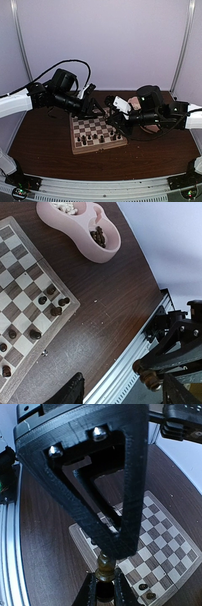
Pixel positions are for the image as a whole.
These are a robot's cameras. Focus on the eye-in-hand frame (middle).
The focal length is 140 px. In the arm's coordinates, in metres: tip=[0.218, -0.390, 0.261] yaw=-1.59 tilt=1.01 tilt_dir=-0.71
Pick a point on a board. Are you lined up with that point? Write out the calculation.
Board: at (13, 282)
Spot straight below the gripper: (43, 354)
Error right in the image ≈ -0.088 m
Error up in the image ≈ 0.130 m
Image right, in the arm's axes = (cos(yaw), sin(yaw)) = (cos(-1.59), sin(-1.59)) = (-0.019, -1.000)
Image up, in the arm's axes = (-sin(yaw), cos(yaw)) = (1.000, -0.019)
Move = error right * image right + error up * image up = -0.088 * (-0.019, -1.000) + 0.130 * (1.000, -0.019) = (0.132, 0.086) m
New position = tip + move = (0.218, -0.390) + (0.132, 0.086) = (0.350, -0.304) m
Length of the move = sqrt(0.132^2 + 0.086^2) = 0.158 m
Lined up (within 0.02 m)? 0.158 >= 0.02, so no
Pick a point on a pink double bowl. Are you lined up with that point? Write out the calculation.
Pink double bowl: at (85, 248)
Spot straight below the gripper: (43, 354)
Error right in the image ≈ 0.065 m
Error up in the image ≈ 0.284 m
Image right, in the arm's axes = (cos(yaw), sin(yaw)) = (cos(-1.59), sin(-1.59)) = (-0.019, -1.000)
Image up, in the arm's axes = (-sin(yaw), cos(yaw)) = (1.000, -0.019)
Move = error right * image right + error up * image up = 0.065 * (-0.019, -1.000) + 0.284 * (1.000, -0.019) = (0.283, -0.070) m
New position = tip + move = (0.218, -0.390) + (0.283, -0.070) = (0.501, -0.460) m
Length of the move = sqrt(0.283^2 + (-0.070)^2) = 0.292 m
Lined up (within 0.02 m)? 0.292 >= 0.02, so no
